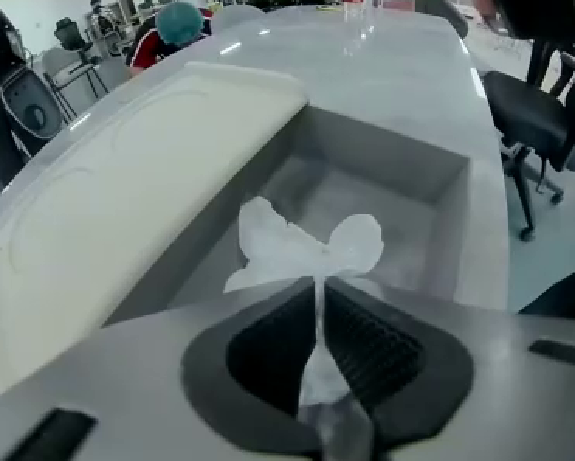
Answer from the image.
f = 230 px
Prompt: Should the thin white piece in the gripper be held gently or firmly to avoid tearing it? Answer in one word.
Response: Gently

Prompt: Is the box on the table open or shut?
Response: The box is open, with its inside in view.

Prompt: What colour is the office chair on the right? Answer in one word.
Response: Black

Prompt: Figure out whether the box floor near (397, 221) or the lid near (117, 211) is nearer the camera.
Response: lid

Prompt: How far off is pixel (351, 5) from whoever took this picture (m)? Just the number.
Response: 0.486

